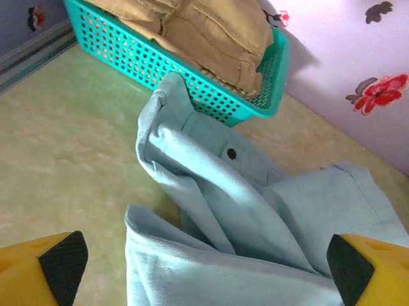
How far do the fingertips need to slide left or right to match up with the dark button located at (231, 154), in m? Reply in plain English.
In the left-right direction, the dark button located at (231, 154) is displaced from the claw by 0.038 m to the right.
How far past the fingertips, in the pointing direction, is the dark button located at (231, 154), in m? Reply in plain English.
The gripper's remaining advance to be level with the dark button located at (231, 154) is 0.291 m.
